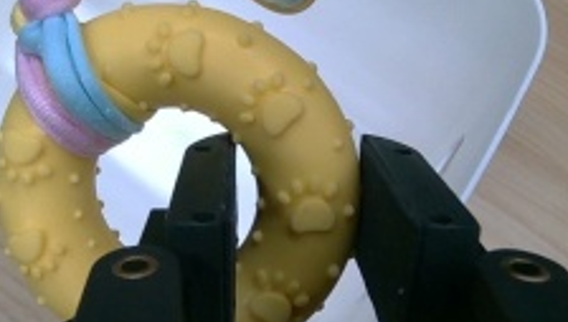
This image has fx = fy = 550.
What's the range from the camera to the white plastic bin at (477, 21) (centimeters)? Answer in a sentence.
Answer: Its depth is about 23.6 cm.
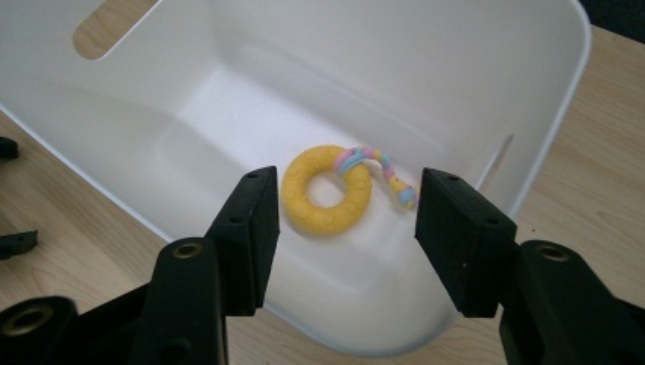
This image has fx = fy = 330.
What's the range from the camera to the spot at pixel (619, 192) (centimeters)? Answer in a sentence.
Answer: Its depth is about 25.7 cm.
